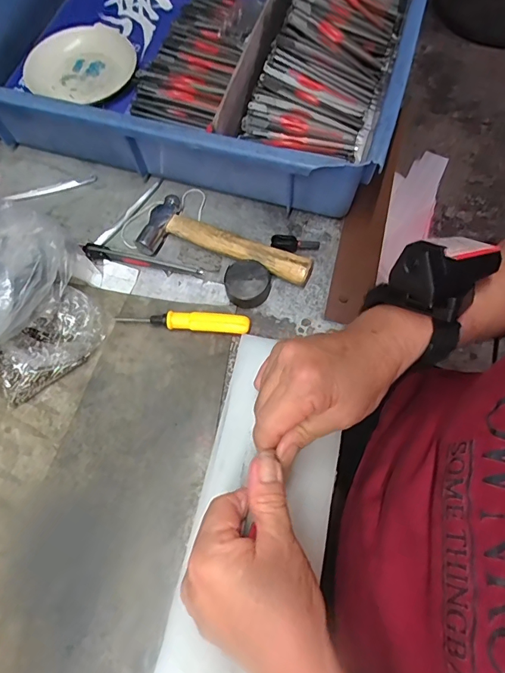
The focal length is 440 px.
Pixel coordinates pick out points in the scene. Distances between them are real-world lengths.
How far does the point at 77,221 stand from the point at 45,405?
0.184m

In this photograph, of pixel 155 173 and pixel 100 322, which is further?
pixel 155 173

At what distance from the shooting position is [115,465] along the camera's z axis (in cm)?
33.7

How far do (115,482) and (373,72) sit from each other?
0.448m

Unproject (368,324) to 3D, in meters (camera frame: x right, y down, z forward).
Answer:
(0.075, -0.008, 0.284)

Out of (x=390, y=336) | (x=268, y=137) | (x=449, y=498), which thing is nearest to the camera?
(x=449, y=498)

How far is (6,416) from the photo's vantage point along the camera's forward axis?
1.157ft

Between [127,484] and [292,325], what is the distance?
7.23 inches

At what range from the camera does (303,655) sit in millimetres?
203

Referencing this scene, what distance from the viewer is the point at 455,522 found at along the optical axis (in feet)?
0.778

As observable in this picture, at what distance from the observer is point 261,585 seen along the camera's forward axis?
0.216 m

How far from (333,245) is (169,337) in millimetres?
173

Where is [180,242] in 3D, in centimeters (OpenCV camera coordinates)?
(-6.7, -8.9, 41.1)

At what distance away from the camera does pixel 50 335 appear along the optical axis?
370mm

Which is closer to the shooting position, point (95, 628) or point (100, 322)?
point (95, 628)

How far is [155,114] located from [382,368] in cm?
34.7

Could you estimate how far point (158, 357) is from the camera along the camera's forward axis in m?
0.369

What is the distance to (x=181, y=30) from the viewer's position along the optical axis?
18.81 inches

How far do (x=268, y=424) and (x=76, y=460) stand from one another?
171 millimetres

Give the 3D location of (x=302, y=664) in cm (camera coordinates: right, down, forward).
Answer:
(2.3, 15.1, 20.1)

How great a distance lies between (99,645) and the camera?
0.294 meters

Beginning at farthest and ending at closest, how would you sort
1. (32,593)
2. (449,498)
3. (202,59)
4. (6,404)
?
1. (202,59)
2. (6,404)
3. (32,593)
4. (449,498)

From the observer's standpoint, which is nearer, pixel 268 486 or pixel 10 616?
pixel 268 486
